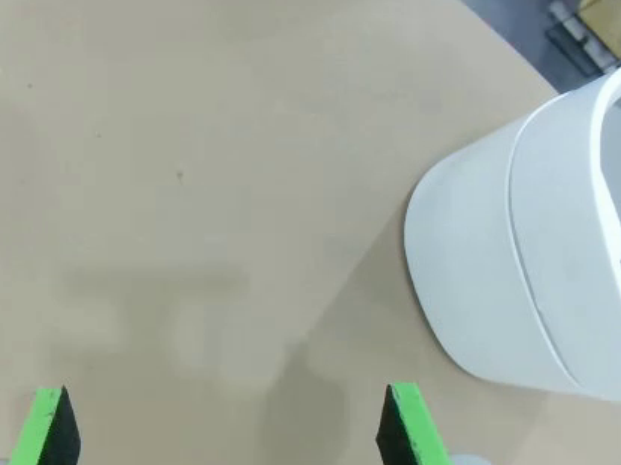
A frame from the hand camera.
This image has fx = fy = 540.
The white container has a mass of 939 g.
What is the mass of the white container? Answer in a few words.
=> 939 g
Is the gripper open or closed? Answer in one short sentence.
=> The gripper is open.
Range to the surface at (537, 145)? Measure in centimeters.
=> approx. 18.6 cm
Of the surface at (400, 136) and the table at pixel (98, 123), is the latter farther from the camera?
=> no
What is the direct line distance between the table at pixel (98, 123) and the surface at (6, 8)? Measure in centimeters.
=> approx. 8.7 cm
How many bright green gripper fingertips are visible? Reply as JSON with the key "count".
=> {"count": 2}
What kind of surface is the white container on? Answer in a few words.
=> A plain beige, flat surface
